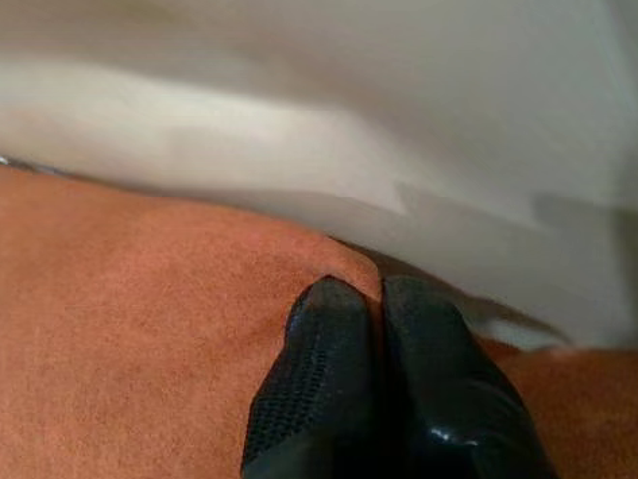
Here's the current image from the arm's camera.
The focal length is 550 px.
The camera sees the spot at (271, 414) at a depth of 0.063 m.
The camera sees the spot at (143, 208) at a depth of 0.140 m.
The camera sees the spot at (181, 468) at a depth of 0.091 m.
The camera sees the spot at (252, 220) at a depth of 0.122 m.
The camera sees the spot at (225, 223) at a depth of 0.123 m.
